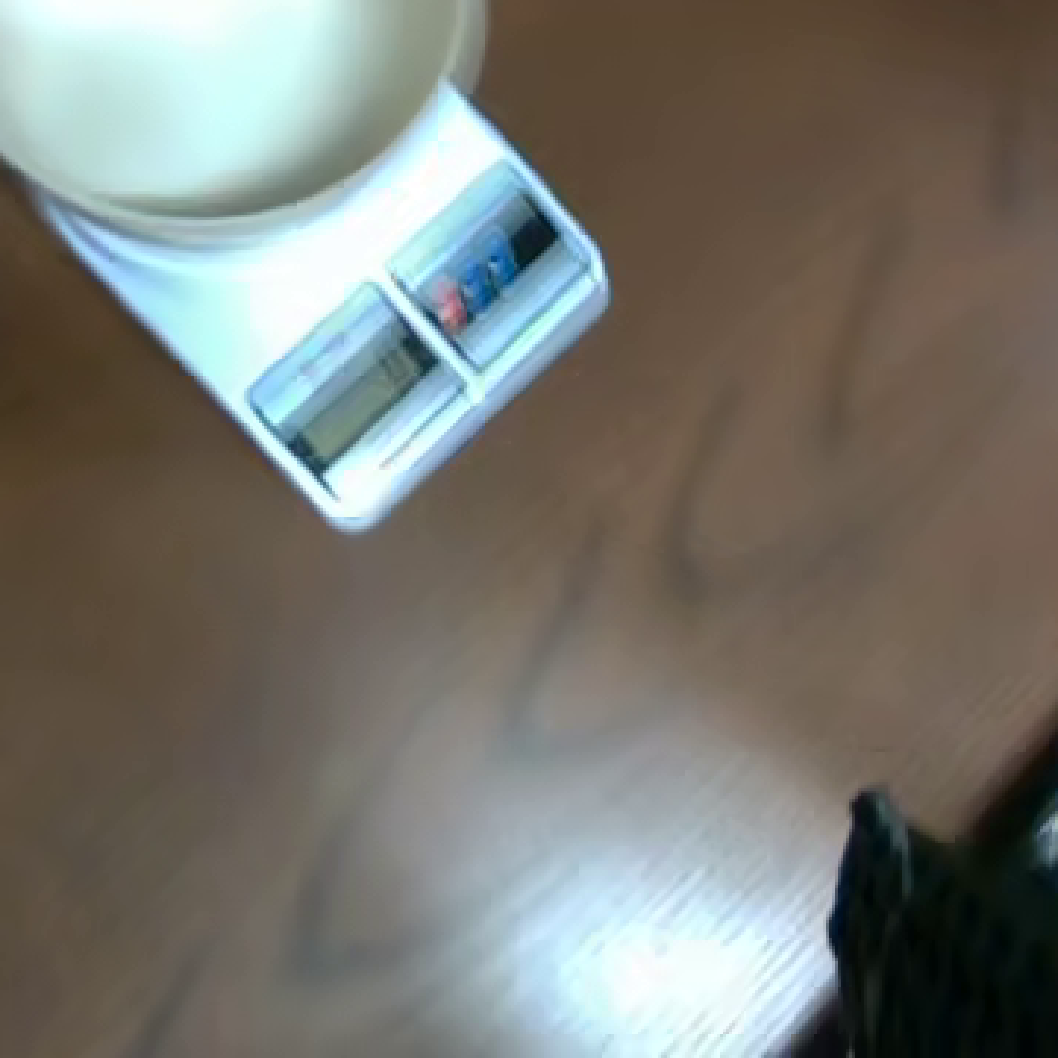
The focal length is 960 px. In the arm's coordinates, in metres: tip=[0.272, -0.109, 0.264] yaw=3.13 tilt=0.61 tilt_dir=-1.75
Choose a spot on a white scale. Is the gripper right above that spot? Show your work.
White scale: pixel (368, 327)
Where the gripper would land: (308, 722)
Gap right in the picture ≈ 0.019 m
Gap up in the picture ≈ 0.148 m
Picture right, in the arm's axes = (cos(yaw), sin(yaw)) = (cos(3.13), sin(3.13)) = (-1.000, 0.012)
Picture up, in the arm's axes = (-sin(yaw), cos(yaw)) = (-0.012, -1.000)
Move = gap right × picture right + gap up × picture up = 0.019 × (-1.000, 0.012) + 0.148 × (-0.012, -1.000) = (-0.021, -0.148) m
Target = tip + move = (0.272, -0.109) + (-0.021, -0.148) = (0.251, -0.257) m
Length of the move = √((-0.021)² + (-0.148)²) = 0.149 m
Lined up (within 0.02 m)? 0.149 ≥ 0.02, so no
